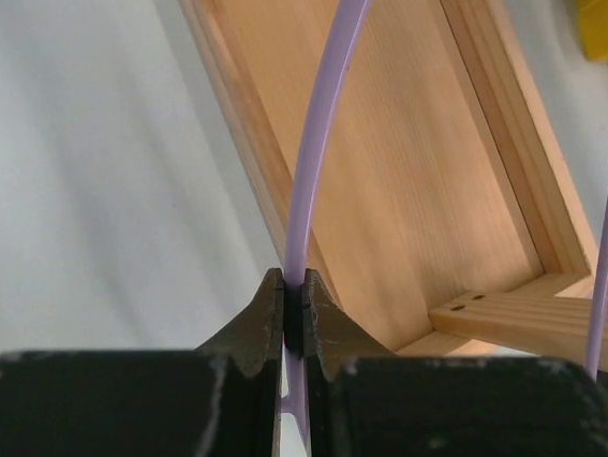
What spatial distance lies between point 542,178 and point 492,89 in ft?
0.285

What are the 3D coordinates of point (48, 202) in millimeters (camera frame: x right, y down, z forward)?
(-172, -18, 279)

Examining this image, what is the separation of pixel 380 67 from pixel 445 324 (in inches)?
8.58

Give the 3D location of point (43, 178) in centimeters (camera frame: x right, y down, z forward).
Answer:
(-17.6, -3.4, 27.9)

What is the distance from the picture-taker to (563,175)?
13.40 inches

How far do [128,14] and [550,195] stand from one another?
14.23 inches

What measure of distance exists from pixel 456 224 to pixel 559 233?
0.280 feet

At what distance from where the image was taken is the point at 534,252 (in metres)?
0.378

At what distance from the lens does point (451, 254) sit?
35.6cm

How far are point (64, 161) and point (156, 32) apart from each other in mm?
116

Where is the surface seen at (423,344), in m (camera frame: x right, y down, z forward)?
(0.092, 0.090, 0.325)

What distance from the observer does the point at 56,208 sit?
0.918 ft

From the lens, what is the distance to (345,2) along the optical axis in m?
0.110

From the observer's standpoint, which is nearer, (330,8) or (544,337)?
(544,337)

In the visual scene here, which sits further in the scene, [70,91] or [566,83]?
[566,83]

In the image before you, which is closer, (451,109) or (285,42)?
(285,42)

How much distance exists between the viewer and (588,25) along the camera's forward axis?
413mm

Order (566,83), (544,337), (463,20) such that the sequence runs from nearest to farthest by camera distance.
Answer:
(544,337) < (463,20) < (566,83)

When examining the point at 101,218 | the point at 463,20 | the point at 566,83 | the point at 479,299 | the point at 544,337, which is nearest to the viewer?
the point at 544,337

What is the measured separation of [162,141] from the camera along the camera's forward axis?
30.3 cm

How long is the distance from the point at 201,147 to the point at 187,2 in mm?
104

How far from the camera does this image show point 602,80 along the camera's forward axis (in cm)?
42.8

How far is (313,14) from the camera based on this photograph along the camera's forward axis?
343 millimetres
